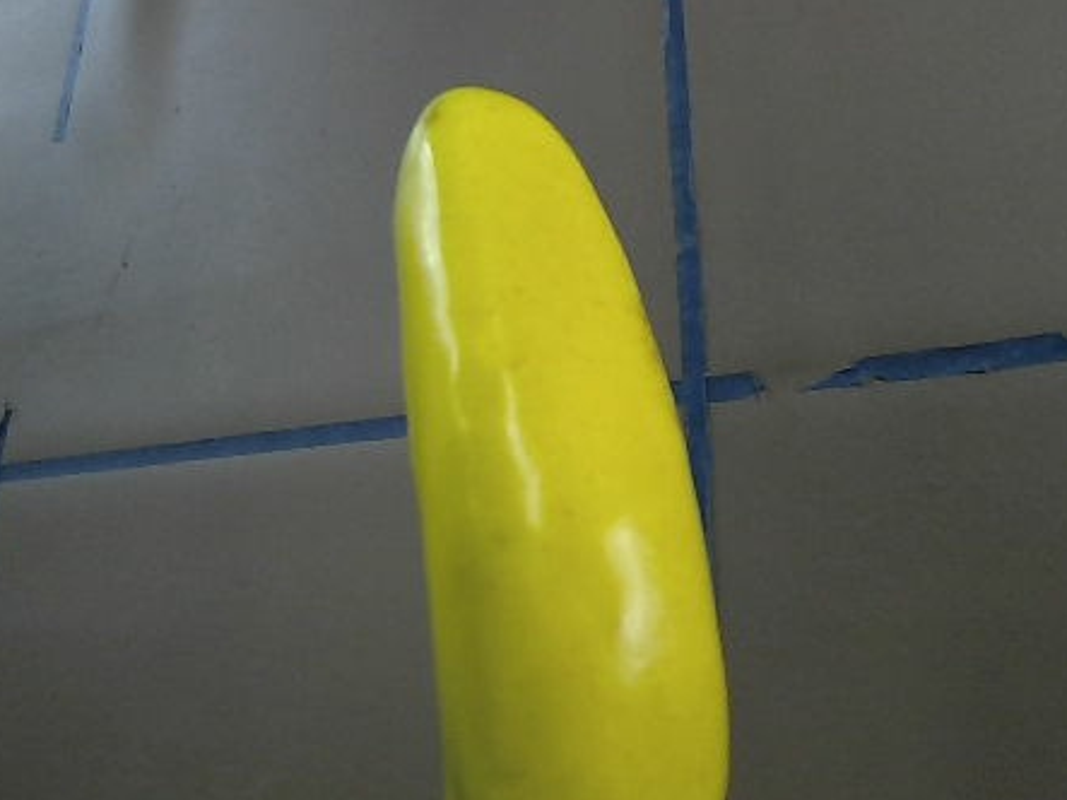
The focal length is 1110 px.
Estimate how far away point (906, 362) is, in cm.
38.3
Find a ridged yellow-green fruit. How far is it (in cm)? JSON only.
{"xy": [567, 565], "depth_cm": 13.0}
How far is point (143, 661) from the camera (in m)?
0.506
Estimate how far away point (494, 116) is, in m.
0.171
